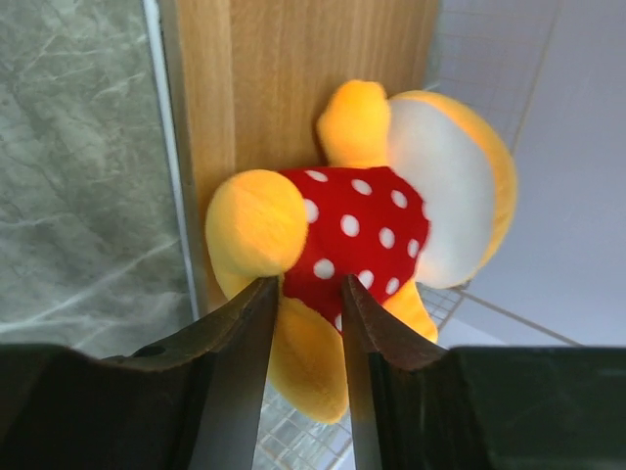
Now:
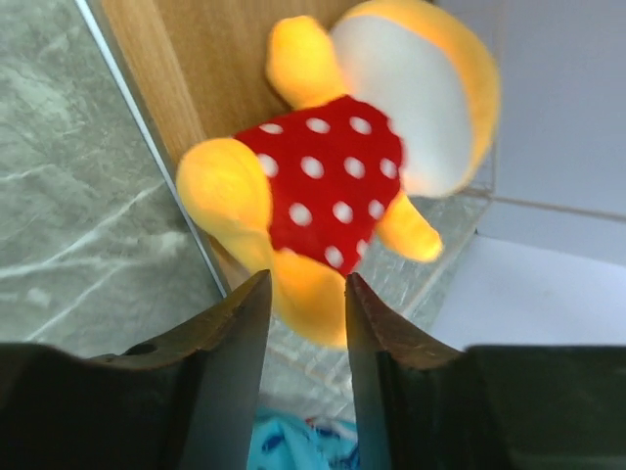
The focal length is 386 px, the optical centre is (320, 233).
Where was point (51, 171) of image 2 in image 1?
[67, 221]
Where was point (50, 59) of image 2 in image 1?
[104, 102]
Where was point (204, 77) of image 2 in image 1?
[252, 146]
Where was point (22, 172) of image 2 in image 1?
[35, 219]
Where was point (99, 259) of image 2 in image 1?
[88, 318]
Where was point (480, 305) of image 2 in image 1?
hidden
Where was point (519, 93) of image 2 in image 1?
hidden
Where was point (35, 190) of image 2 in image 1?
[44, 240]
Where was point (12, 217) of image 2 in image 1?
[8, 269]
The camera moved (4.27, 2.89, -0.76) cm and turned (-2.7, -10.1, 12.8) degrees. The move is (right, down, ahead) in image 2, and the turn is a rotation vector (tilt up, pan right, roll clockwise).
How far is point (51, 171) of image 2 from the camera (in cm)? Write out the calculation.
Match in image 1: (67, 221)
Lens distortion: small
Without the rotation = (67, 221) rotated by (2.7, 10.1, -12.8) degrees = (156, 249)
Disparity in x = 156 - 51 = 105 px
Pixels from centre = 156 - 320 = -164 px
Depth = (focal length * move right - pixels from centre * move ahead) / disparity = (386 * 4.27 - (-164) * (-0.76)) / 105 = (1648.22 - 124.64) / 105 = 1523.58 / 105 = 14.5 cm
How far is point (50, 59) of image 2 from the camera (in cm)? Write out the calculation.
Match in image 1: (104, 102)
Lens distortion: small
Without the rotation = (104, 102) rotated by (2.7, 10.1, -12.8) degrees = (160, 134)
Disparity in x = 160 - 50 = 110 px
Pixels from centre = 160 - 320 = -160 px
Depth = (focal length * move right - pixels from centre * move ahead) / disparity = (386 * 4.27 - (-160) * (-0.76)) / 110 = (1648.22 - 121.6) / 110 = 1526.62 / 110 = 13.9 cm
